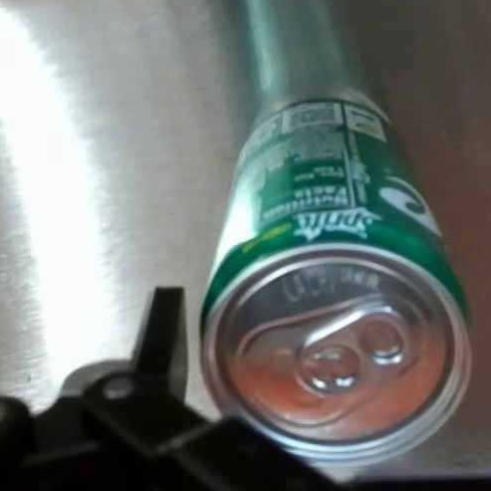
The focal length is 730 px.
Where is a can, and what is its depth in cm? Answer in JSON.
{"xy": [338, 360], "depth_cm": 14.1}
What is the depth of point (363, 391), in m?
0.143
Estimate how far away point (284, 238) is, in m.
0.139
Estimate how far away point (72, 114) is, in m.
0.226
